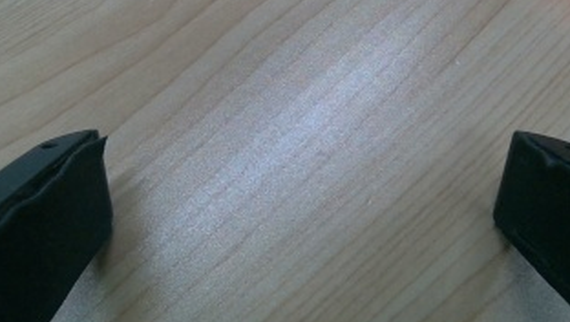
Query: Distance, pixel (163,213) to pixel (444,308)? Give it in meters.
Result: Estimated: 0.068 meters.
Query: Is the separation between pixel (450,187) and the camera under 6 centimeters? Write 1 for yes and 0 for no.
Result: 0
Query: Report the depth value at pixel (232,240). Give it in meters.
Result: About 0.093 meters from the camera.
